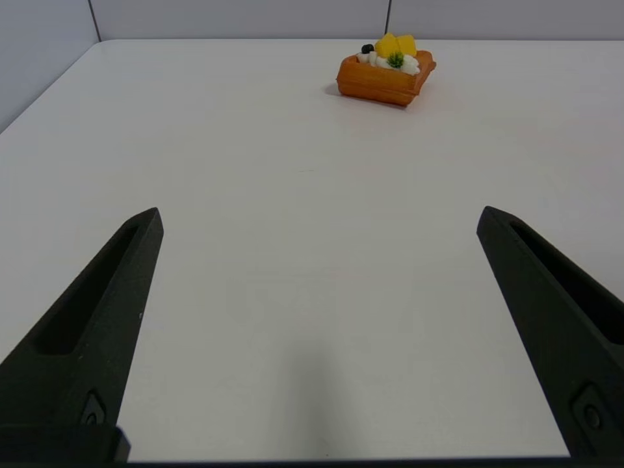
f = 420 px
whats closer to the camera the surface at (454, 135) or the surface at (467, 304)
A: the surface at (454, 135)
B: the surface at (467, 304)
B
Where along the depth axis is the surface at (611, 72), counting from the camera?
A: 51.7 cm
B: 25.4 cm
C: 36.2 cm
A
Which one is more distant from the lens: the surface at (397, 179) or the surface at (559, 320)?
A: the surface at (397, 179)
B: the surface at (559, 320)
A
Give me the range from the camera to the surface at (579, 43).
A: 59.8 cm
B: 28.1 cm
A
